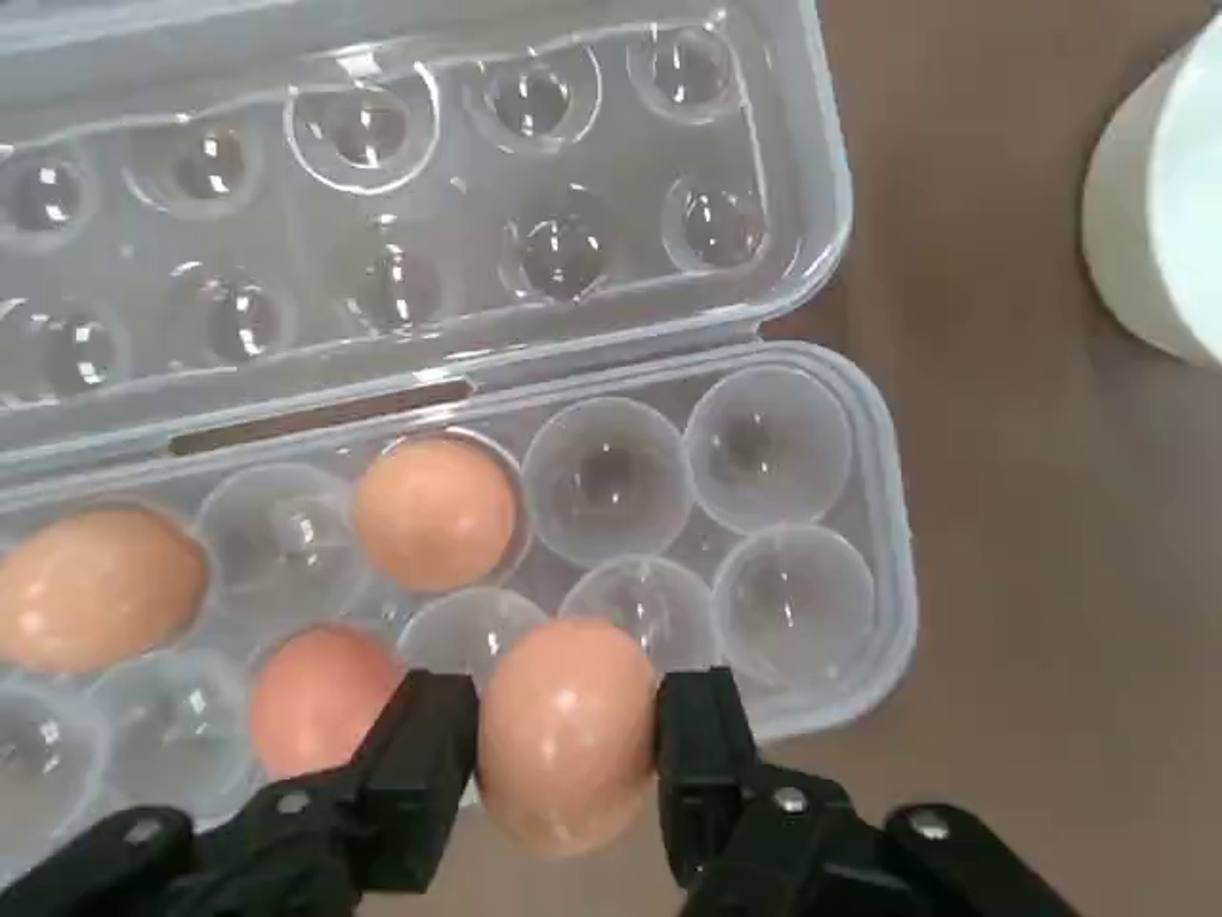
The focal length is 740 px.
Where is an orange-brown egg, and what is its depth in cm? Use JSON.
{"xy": [434, 514], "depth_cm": 19.0}
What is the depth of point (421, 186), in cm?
21.0
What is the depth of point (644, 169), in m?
0.212
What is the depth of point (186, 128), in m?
0.206
